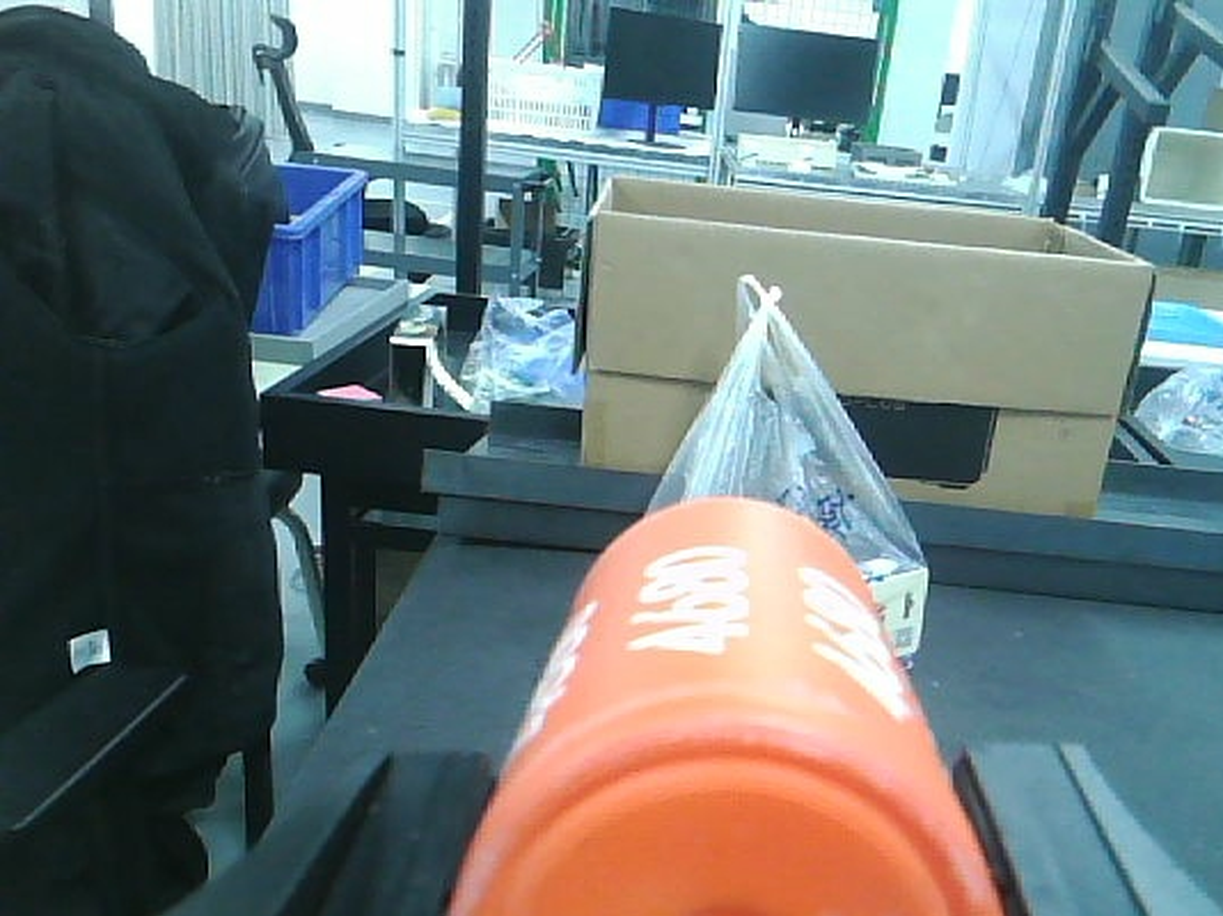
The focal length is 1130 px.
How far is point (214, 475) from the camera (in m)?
0.989
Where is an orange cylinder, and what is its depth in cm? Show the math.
Position in the image: (727, 894)
Opposite edges: (493, 798), (953, 798)
Span in the image = 953 - 493 = 460 px
Real span ≈ 3.6 cm
Depth = focal length · real span / span in the image = 1130 · 3.6 / 460 = 8.8 cm
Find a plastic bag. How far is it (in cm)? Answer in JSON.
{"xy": [1201, 411], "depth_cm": 160.1}
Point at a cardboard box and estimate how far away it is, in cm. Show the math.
Position in the image: (976, 333)
Opposite edges: (586, 317), (1128, 373)
Span in the image = √((1128 - 586)² + (373 - 317)²) = 545 px
Real span ≈ 44.7 cm
Depth = focal length · real span / span in the image = 1130 · 44.7 / 545 = 92.7 cm
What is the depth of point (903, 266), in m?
0.891
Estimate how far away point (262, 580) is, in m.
1.054
